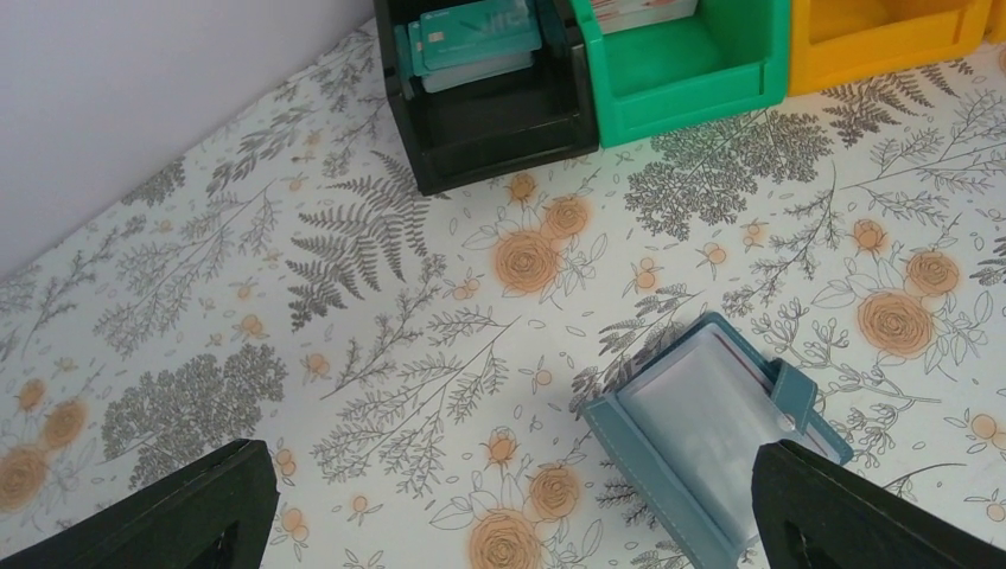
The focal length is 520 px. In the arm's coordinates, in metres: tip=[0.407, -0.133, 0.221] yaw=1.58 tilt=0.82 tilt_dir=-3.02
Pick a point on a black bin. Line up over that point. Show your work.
Black bin: pixel (466, 145)
Going straight down, the gripper lands at: (564, 481)
Error right in the image ≈ -0.050 m
Error up in the image ≈ 0.198 m
Image right, in the arm's axes = (cos(yaw), sin(yaw)) = (cos(1.58), sin(1.58)) = (-0.009, 1.000)
Image up, in the arm's axes = (-sin(yaw), cos(yaw)) = (-1.000, -0.009)
Move = error right * image right + error up * image up = -0.050 * (-0.009, 1.000) + 0.198 * (-1.000, -0.009) = (-0.198, -0.052) m
Goal = tip + move = (0.407, -0.133) + (-0.198, -0.052) = (0.209, -0.185) m
Length of the move = sqrt((-0.198)^2 + (-0.052)^2) = 0.205 m
Lined up before the move (within 0.02 m)? 0.205 >= 0.02, so no
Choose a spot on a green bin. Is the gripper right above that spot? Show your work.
Green bin: pixel (714, 80)
Going straight down, the gripper lands at: (564, 481)
Error right in the image ≈ 0.106 m
Error up in the image ≈ 0.230 m
Image right, in the arm's axes = (cos(yaw), sin(yaw)) = (cos(1.58), sin(1.58)) = (-0.009, 1.000)
Image up, in the arm's axes = (-sin(yaw), cos(yaw)) = (-1.000, -0.009)
Move = error right * image right + error up * image up = 0.106 * (-0.009, 1.000) + 0.230 * (-1.000, -0.009) = (-0.231, 0.104) m
Goal = tip + move = (0.407, -0.133) + (-0.231, 0.104) = (0.176, -0.029) m
Length of the move = sqrt((-0.231)^2 + 0.104^2) = 0.253 m
Lined up (within 0.02 m)? 0.253 >= 0.02, so no
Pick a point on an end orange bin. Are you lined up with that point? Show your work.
End orange bin: pixel (860, 38)
Going straight down, the gripper lands at: (564, 481)
Error right in the image ≈ 0.195 m
Error up in the image ≈ 0.250 m
Image right, in the arm's axes = (cos(yaw), sin(yaw)) = (cos(1.58), sin(1.58)) = (-0.009, 1.000)
Image up, in the arm's axes = (-sin(yaw), cos(yaw)) = (-1.000, -0.009)
Move = error right * image right + error up * image up = 0.195 * (-0.009, 1.000) + 0.250 * (-1.000, -0.009) = (-0.252, 0.193) m
Goal = tip + move = (0.407, -0.133) + (-0.252, 0.193) = (0.155, 0.060) m
Length of the move = sqrt((-0.252)^2 + 0.193^2) = 0.317 m
Lined up (within 0.02 m)? 0.317 >= 0.02, so no
